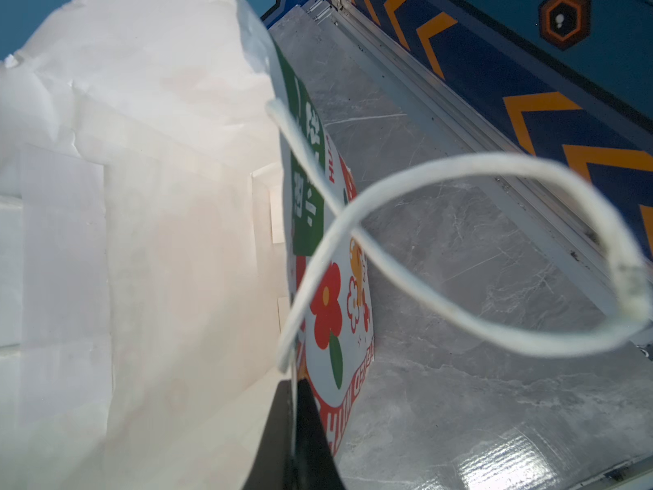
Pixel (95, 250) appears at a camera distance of 17 cm.
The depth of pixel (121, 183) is 18 cm.
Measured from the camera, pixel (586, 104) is 28 cm away.
